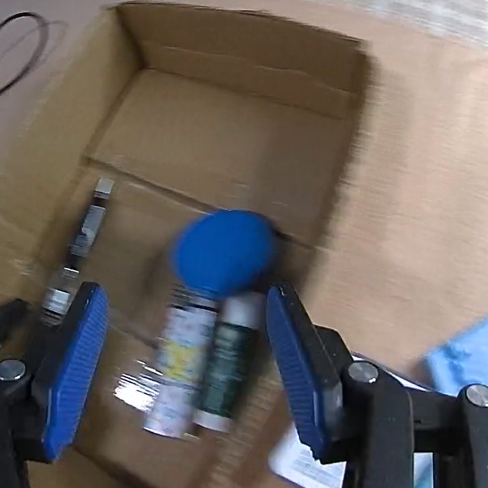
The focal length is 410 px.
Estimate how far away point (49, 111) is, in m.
0.23
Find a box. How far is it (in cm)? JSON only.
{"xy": [203, 112], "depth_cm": 25.9}
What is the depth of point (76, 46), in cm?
23.6
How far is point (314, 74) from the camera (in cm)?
21.7
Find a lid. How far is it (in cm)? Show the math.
Pixel: (218, 258)
Edge pixels: (175, 270), (273, 235)
Size in pixels = sqrt((273 - 175)^2 + (270 - 235)^2) = 104 px
Actual size: about 5.2 cm
Distance from the camera = focal length * actual size / size in pixels = 410 * 5.2 / 104 = 20.5 cm
